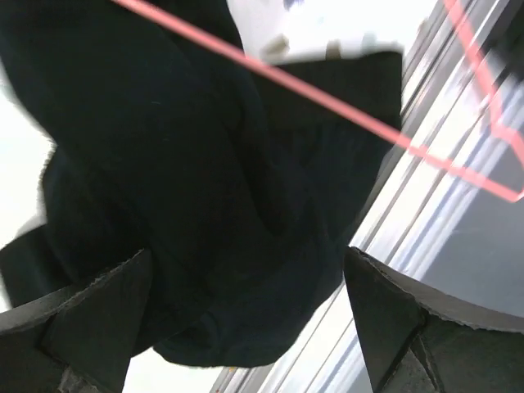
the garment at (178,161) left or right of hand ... left
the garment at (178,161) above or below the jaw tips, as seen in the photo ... above
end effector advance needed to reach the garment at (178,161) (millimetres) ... 28
